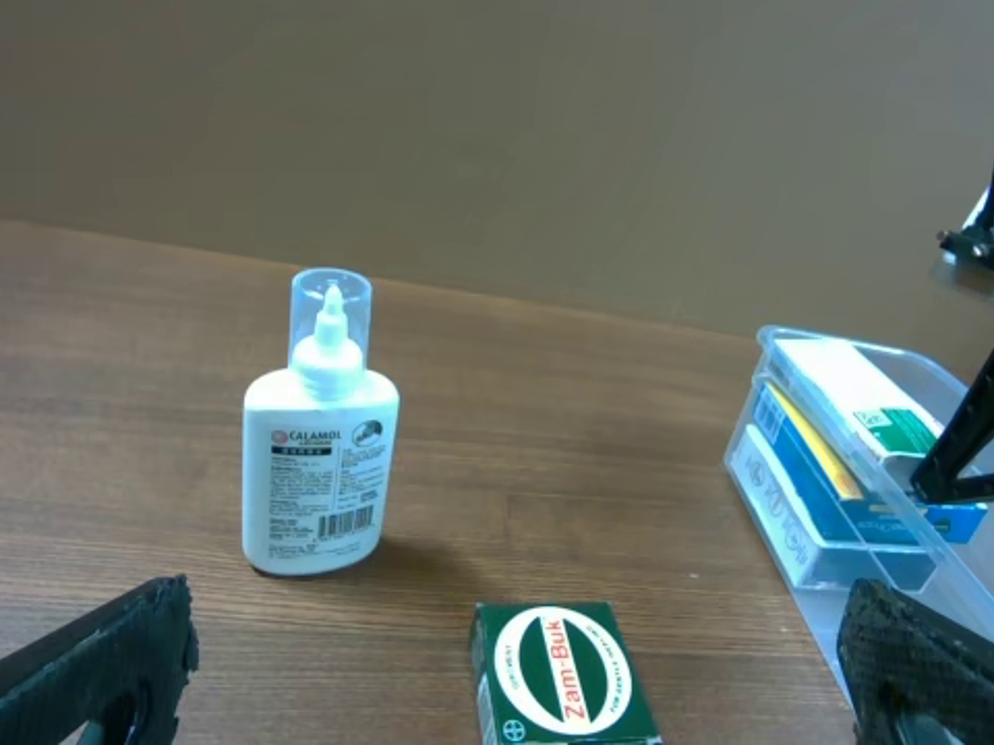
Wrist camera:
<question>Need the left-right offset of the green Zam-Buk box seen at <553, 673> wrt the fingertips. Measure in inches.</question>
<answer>Looks like 0.5in right.</answer>
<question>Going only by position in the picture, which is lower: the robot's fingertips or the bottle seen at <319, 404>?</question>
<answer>In the picture, the robot's fingertips appear lower than the bottle seen at <319, 404>.</answer>
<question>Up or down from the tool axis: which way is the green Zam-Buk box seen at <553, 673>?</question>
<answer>Shift down.</answer>
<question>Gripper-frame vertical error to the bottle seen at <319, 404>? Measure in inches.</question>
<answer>Move 2.1in down.</answer>
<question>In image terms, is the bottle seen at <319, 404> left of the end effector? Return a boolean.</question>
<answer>True</answer>
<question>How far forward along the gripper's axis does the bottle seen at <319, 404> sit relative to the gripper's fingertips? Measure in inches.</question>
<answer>About 6.3in, forward only.</answer>
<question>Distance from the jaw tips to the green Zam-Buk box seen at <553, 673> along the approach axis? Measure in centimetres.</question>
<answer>About 11.3cm along the axis.</answer>
